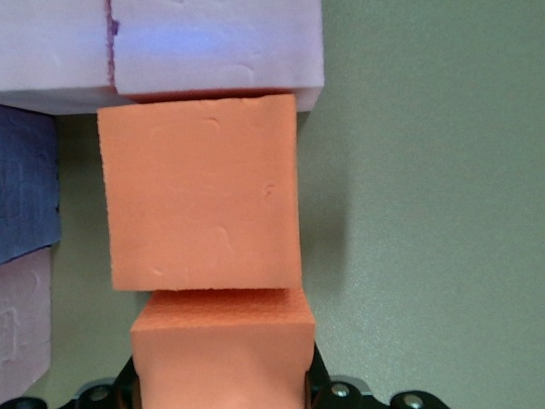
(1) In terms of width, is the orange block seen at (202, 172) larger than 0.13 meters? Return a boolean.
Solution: False
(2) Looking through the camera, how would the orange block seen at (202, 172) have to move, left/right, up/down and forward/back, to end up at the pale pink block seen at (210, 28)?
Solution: Right by 0.003 meters, up by 0.041 meters, back by 0.005 meters.
